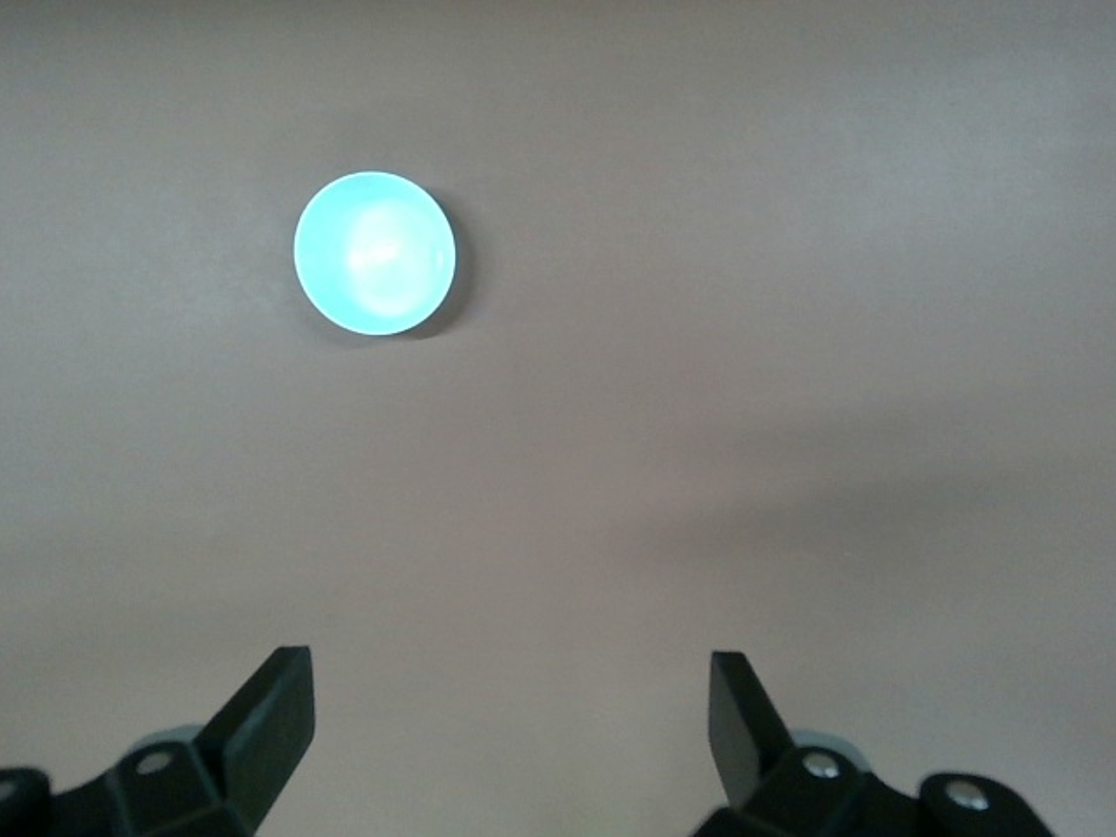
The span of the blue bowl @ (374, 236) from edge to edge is 120 mm.
